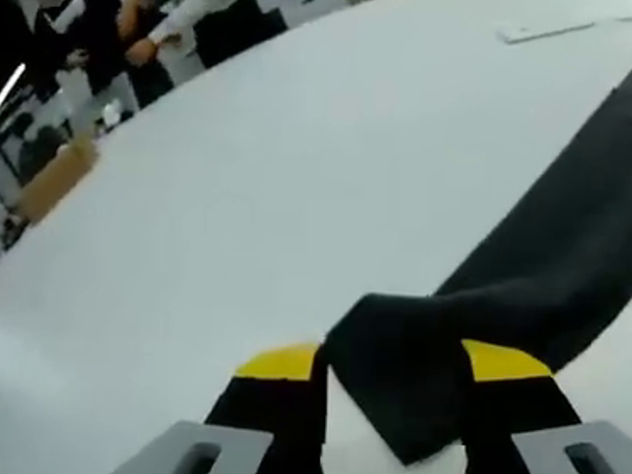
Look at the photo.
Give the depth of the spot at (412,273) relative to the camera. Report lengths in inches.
Roughly 8.5 inches

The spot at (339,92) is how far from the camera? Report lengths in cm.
Roughly 45.8 centimetres

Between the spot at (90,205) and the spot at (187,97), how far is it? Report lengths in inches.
Roughly 16.8 inches

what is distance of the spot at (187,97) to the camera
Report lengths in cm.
Roughly 92.9 centimetres

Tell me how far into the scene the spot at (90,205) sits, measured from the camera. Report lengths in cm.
Roughly 68.6 centimetres

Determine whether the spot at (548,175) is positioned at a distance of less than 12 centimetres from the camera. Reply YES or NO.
NO

